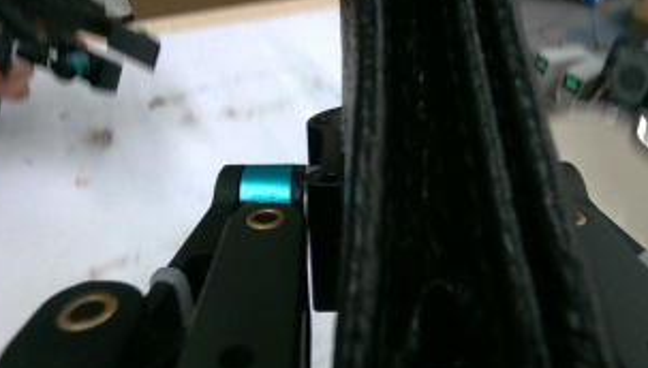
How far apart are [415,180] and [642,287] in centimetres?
3.5

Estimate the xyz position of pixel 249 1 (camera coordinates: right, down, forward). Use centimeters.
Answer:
(-28.7, -71.1, 180.5)

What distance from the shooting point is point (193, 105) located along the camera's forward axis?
1.467ft

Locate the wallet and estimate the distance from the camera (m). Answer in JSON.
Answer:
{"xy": [435, 182], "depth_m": 0.066}

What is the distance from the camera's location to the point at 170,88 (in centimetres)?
46.5

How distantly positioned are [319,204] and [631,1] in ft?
10.034

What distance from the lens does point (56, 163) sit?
378mm

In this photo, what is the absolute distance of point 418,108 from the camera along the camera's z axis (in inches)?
2.70

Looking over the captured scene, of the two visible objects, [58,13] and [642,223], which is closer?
[642,223]

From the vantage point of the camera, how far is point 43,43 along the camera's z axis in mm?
301

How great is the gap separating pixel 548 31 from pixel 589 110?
2111 millimetres

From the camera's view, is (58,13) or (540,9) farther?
(540,9)

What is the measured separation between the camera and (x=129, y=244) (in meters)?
0.322

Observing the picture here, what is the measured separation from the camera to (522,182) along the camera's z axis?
0.061 metres

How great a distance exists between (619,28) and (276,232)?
8.704ft

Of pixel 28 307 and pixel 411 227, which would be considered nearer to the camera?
pixel 411 227

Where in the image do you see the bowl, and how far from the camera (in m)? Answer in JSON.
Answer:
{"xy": [625, 182], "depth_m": 0.275}

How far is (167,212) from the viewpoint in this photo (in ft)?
1.130

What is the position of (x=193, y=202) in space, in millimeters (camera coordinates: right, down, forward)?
(-96, 13, 352)
